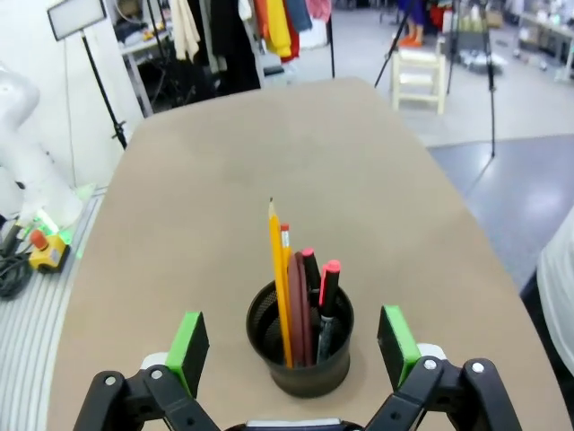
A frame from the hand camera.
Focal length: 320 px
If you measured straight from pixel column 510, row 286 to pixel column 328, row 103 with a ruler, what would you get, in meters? 0.529 meters.
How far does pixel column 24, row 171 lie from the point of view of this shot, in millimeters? 587 millimeters.
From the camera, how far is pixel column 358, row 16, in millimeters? 5005 millimeters.
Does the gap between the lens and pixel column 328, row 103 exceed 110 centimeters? Nope.
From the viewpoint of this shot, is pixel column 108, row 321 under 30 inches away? Yep.
